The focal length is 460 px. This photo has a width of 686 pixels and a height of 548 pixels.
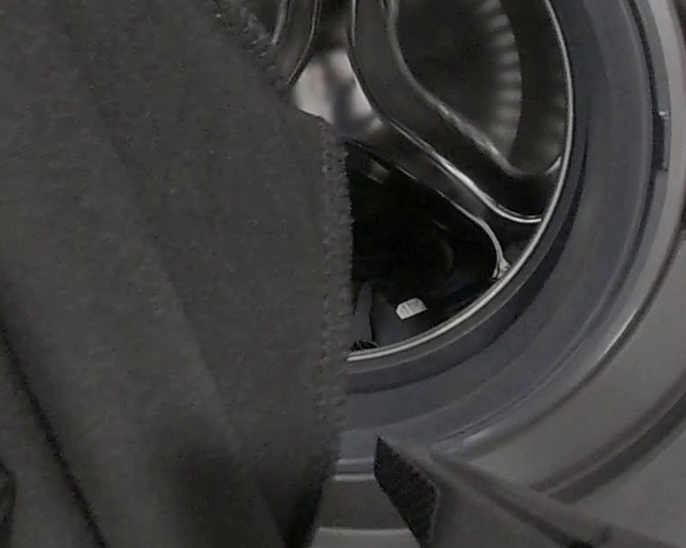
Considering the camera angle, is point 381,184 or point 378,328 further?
point 381,184

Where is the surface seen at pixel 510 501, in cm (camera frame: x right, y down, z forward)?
(3.2, 4.0, 8.4)

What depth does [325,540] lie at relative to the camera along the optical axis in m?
0.27

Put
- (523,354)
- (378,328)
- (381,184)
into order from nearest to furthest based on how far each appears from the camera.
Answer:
(523,354), (378,328), (381,184)

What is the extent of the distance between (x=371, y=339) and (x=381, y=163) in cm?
17.4

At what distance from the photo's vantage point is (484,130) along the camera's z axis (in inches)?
17.73

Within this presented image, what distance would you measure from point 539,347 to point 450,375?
0.06 m

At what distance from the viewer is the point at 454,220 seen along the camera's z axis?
0.49 metres

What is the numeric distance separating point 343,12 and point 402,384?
12.84 inches

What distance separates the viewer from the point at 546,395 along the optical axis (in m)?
0.21

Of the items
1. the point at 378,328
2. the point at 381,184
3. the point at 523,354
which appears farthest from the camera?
the point at 381,184

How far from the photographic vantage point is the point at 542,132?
0.45 m

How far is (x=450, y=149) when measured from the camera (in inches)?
17.89

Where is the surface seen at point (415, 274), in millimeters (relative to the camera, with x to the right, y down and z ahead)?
(71, 1, 475)

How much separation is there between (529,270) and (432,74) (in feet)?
0.82

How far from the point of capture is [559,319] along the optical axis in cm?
19.9

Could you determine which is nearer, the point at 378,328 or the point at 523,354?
the point at 523,354

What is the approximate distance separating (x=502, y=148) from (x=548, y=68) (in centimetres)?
8.6

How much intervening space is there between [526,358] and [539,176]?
12.39 inches

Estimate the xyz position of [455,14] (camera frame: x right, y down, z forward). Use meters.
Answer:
(0.119, -0.231, 0.410)

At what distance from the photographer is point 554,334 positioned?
20.2 centimetres

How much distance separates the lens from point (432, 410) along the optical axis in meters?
0.23
